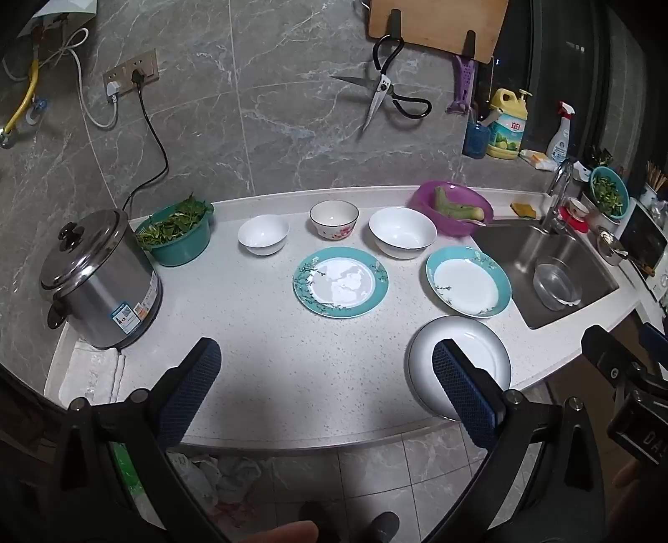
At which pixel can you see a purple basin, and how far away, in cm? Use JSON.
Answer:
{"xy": [451, 207], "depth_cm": 63.1}

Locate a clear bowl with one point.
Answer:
[555,284]

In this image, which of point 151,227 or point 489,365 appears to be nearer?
point 489,365

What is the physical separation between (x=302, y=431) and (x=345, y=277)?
30.5cm

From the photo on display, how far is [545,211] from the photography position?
774 millimetres

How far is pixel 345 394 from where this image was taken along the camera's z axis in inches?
13.98

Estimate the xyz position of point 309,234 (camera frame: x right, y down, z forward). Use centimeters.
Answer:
(-5.0, -8.1, 62.0)

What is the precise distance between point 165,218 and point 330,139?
48.2 cm

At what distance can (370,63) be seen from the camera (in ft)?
1.335

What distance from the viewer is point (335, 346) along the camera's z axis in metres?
0.413

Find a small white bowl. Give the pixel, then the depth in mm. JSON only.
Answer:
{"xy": [263, 235], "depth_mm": 621}

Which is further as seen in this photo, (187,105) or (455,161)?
(455,161)

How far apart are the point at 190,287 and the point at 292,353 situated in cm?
28.9

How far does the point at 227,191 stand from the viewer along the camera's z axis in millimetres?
607

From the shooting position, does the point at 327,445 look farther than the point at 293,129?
No

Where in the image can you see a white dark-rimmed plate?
(472, 355)

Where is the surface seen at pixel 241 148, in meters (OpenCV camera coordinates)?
(-0.204, -0.279, 0.527)

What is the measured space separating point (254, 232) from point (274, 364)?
346mm

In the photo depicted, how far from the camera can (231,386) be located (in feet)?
1.189

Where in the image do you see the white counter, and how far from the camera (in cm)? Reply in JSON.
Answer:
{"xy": [259, 334], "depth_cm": 43.3}

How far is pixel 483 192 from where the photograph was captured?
723 millimetres

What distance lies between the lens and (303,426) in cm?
32.2

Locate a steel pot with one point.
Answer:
(98,280)
